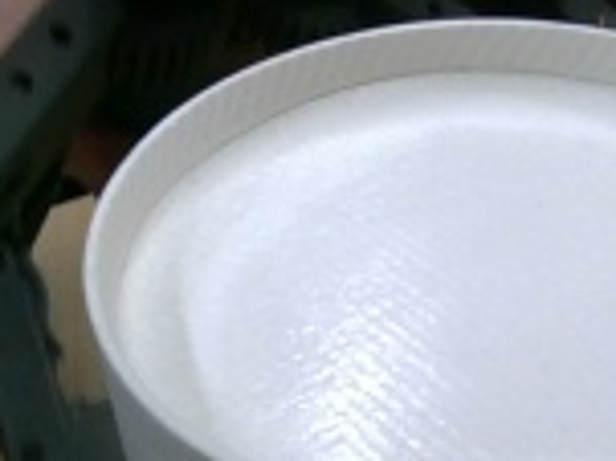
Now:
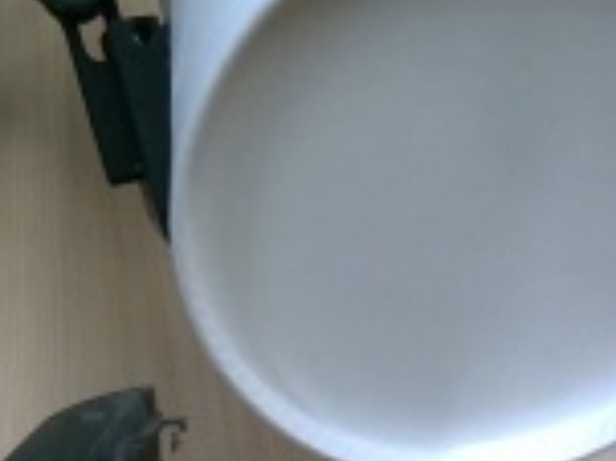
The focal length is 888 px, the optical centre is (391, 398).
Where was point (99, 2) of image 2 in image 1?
moved
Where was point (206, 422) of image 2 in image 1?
out of view
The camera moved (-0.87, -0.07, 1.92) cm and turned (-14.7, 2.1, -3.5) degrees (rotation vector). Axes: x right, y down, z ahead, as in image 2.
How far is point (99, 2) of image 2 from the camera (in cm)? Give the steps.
In image 1: it moved, so can't triangulate
Estimated depth ~ 11.9 cm
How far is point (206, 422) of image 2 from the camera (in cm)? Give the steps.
In image 1: out of view, so can't triangulate
Estimated depth ~ 22.1 cm
